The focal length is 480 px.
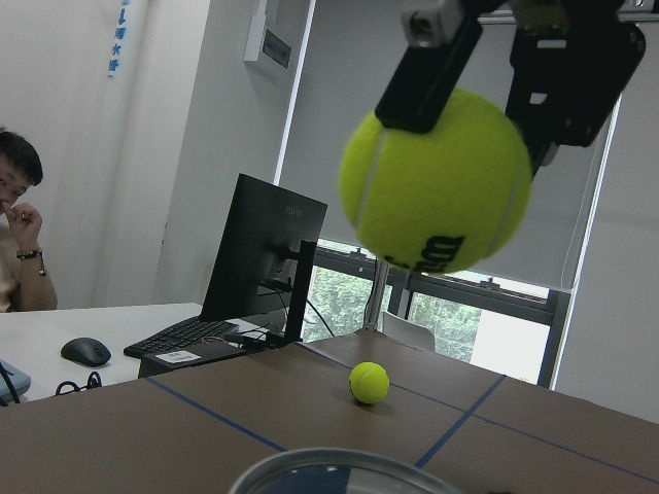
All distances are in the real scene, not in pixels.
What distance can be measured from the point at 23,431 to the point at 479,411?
72.6 cm

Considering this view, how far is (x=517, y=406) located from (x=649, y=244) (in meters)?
1.505

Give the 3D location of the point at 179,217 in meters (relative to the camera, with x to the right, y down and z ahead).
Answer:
(-0.688, -0.144, 2.195)

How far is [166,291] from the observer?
2216 millimetres

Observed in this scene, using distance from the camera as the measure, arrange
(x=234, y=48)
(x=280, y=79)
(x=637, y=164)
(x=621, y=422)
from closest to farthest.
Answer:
(x=621, y=422) < (x=637, y=164) < (x=234, y=48) < (x=280, y=79)

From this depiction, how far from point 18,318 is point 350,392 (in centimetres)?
83.8

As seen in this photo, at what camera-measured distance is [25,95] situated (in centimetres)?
206.2

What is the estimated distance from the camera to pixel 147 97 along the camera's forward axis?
2.207 meters

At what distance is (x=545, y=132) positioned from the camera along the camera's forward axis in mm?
209

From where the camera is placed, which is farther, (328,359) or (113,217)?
(113,217)

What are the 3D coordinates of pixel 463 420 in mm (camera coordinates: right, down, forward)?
(232, 296, 825)

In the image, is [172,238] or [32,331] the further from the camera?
[172,238]

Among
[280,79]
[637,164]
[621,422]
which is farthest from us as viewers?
[280,79]

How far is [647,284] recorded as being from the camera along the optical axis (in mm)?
2041

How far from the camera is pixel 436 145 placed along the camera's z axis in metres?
0.154

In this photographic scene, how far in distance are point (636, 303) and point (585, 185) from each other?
0.563 metres

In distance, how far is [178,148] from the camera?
2.121 metres

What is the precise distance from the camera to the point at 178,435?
570 millimetres

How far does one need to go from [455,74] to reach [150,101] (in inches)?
90.67

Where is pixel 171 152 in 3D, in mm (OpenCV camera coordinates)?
(-708, -432, 2142)

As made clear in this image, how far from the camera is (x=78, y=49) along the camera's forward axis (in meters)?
2.217

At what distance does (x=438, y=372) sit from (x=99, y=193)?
1.801m
